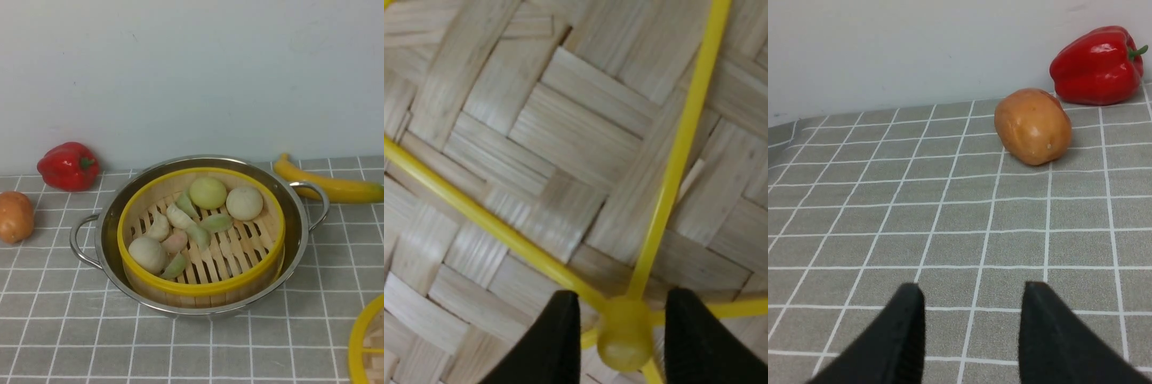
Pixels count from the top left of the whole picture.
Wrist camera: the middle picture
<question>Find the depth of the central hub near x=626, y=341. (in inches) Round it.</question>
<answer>5 inches</answer>
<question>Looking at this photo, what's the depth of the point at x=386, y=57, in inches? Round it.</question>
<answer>5 inches</answer>
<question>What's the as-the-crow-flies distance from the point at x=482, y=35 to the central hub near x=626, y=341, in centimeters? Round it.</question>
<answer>8 centimeters</answer>
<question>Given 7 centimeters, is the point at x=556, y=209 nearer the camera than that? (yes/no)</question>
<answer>no</answer>
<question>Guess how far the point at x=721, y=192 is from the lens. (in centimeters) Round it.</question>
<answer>12 centimeters</answer>
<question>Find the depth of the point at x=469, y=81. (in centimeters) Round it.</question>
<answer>12 centimeters</answer>
